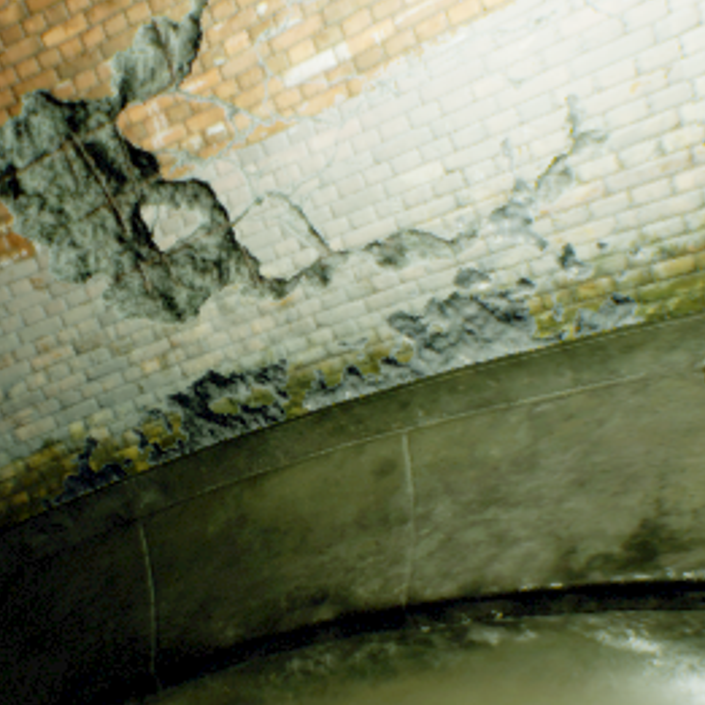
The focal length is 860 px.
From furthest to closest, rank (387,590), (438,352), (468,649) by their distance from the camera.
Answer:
(438,352) > (387,590) > (468,649)

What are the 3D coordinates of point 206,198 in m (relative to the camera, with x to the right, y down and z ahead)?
(-0.87, -0.88, 5.02)

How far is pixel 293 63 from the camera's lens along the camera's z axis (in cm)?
474

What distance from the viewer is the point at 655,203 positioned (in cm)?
434

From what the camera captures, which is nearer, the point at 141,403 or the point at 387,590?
the point at 387,590

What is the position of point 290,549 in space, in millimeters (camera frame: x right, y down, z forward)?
(-350, 1065, 4566)

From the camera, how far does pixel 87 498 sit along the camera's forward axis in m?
5.12

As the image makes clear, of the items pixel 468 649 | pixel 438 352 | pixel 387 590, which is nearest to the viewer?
pixel 468 649

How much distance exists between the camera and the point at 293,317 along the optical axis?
5.13 meters

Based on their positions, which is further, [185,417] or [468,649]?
[185,417]

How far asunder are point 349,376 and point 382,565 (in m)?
1.36

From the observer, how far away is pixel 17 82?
4.82 meters

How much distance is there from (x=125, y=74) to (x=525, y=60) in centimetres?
214

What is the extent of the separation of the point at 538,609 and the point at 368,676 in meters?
0.73

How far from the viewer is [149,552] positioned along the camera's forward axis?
488 cm

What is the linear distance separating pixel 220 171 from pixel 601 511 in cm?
273

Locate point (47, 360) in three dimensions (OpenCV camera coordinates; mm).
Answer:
(-1890, 55, 5101)

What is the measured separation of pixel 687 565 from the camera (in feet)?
10.9

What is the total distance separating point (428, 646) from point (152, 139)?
316cm

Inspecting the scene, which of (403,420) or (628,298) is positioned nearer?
(628,298)

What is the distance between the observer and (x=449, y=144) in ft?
15.2

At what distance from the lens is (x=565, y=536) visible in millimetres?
3823

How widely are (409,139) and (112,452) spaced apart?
8.35 ft
